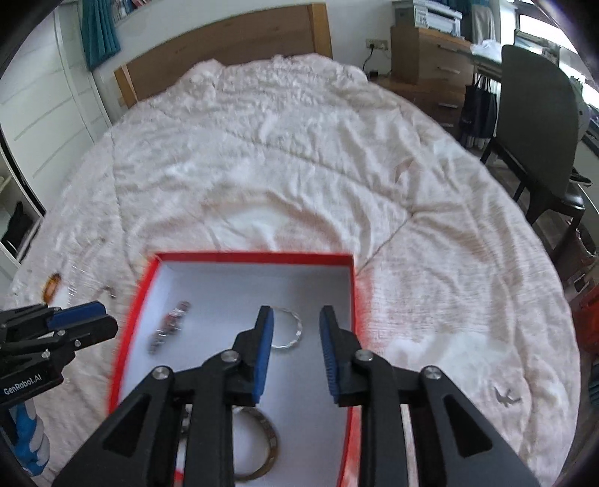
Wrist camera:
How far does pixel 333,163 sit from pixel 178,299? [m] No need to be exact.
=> It's about 0.28 m.
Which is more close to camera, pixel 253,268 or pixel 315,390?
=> Pixel 315,390, it seems.
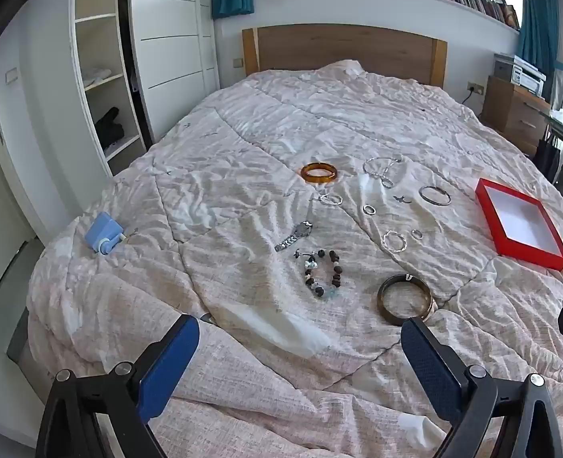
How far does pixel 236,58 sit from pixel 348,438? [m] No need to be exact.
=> It's about 2.28 m.
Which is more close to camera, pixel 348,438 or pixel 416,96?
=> Pixel 348,438, it seems.
